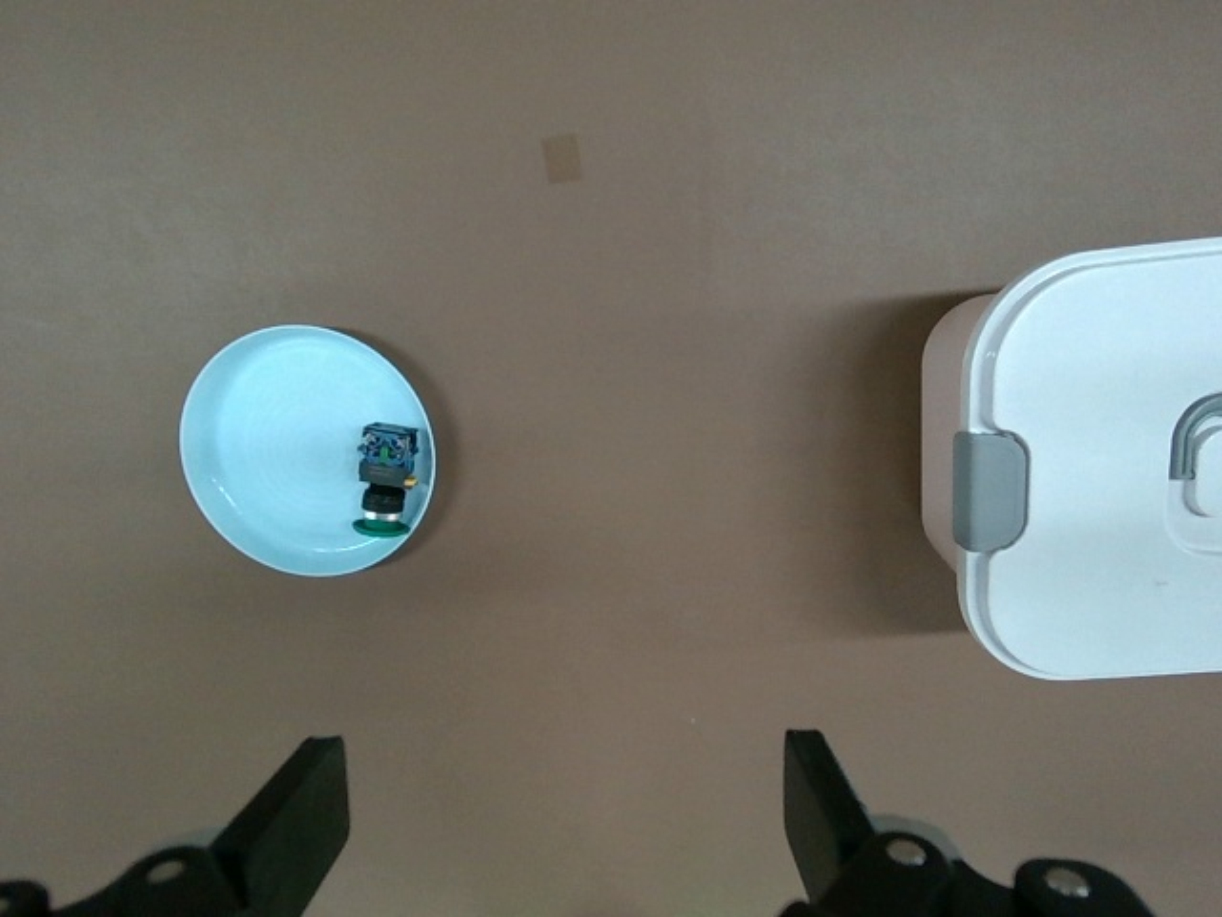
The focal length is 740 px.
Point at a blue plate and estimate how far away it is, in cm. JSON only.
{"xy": [277, 409], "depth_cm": 53.8}
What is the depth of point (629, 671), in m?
0.58
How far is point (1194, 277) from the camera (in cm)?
36.3
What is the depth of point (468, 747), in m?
0.60
